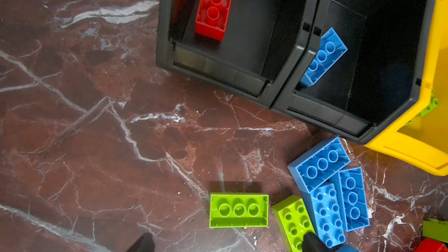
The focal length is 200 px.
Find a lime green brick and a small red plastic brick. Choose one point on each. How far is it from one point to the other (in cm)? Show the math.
Lime green brick: at (289, 211), depth ≈ 21.4 cm
Small red plastic brick: at (213, 13), depth ≈ 20.8 cm
Gap across the image ≈ 21.4 cm
Depth gap = 21.4 - 20.8 = 0.6 cm
Total distance = √(gap across the image² + depth gap²) = √(21.4² + 0.6²) = 21.4 cm
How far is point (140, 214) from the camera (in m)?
0.202
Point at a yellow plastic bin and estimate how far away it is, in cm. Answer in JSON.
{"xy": [447, 138], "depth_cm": 24.2}
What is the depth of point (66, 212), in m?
0.189
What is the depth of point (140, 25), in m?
0.215
